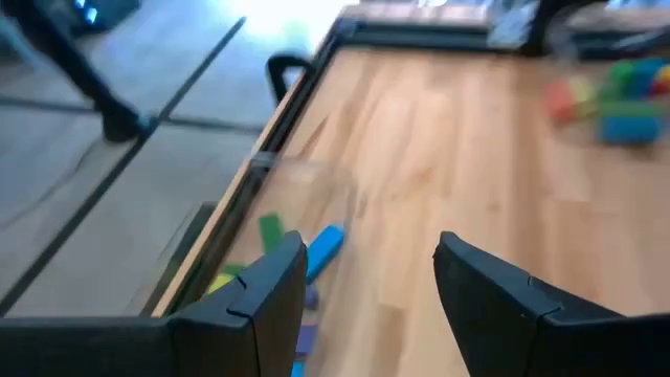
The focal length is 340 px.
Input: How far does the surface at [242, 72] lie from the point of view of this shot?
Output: 88.7 inches
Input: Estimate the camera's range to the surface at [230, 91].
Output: 84.0 inches
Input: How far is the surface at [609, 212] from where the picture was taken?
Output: 15.1 inches
